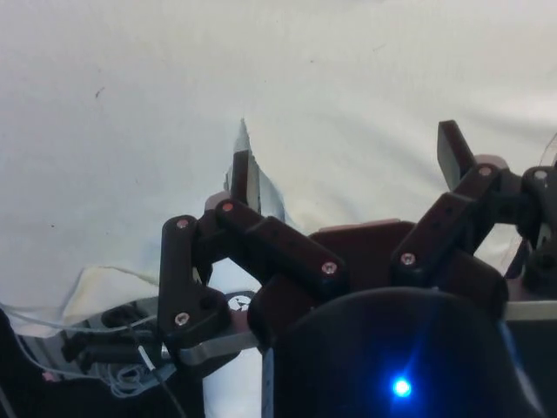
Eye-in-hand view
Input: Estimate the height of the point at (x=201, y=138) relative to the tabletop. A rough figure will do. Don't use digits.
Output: zero millimetres
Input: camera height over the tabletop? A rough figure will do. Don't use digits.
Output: five hundred fifteen millimetres
